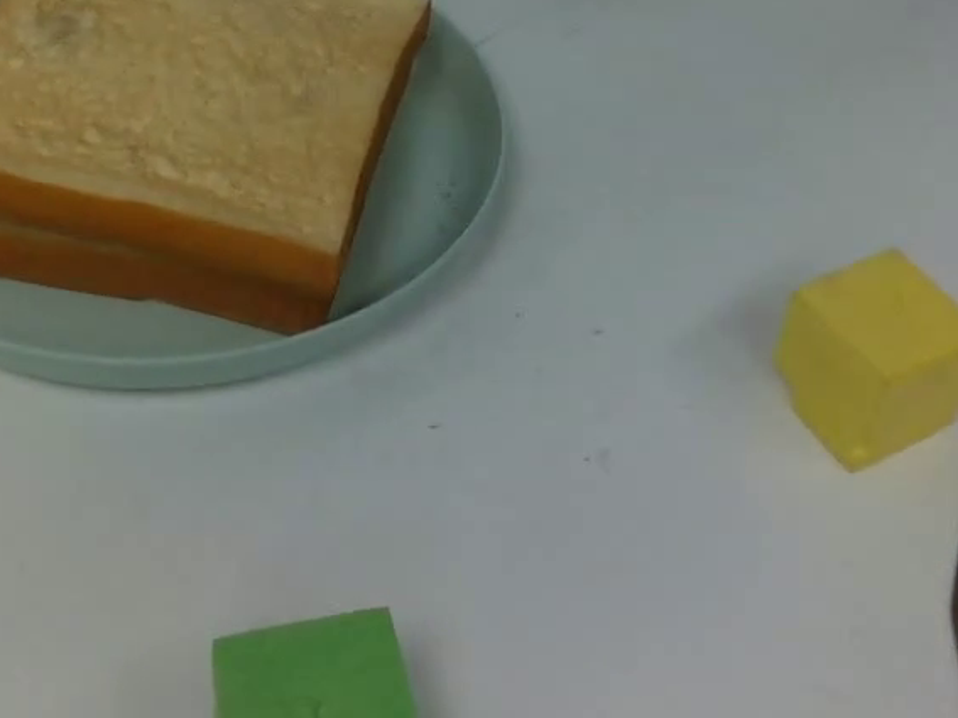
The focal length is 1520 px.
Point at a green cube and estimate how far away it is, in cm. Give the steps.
Position in the image: (313, 669)
Edges: (213, 665), (404, 665)
Span in pixels = 404 - 213 = 191 px
Physical span: about 3.6 cm
Distance from the camera = focal length * physical span / span in pixels = 1520 * 3.6 / 191 = 28.6 cm
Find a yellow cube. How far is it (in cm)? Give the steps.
Position in the image: (884, 345)
Edges: (841, 271), (922, 438)
Span in pixels = sqrt((922 - 841)^2 + (438 - 271)^2) = 186 px
Physical span: about 4.5 cm
Distance from the camera = focal length * physical span / span in pixels = 1520 * 4.5 / 186 = 36.8 cm
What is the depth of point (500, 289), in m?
0.415
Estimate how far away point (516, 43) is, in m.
0.504
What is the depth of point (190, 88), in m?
0.398
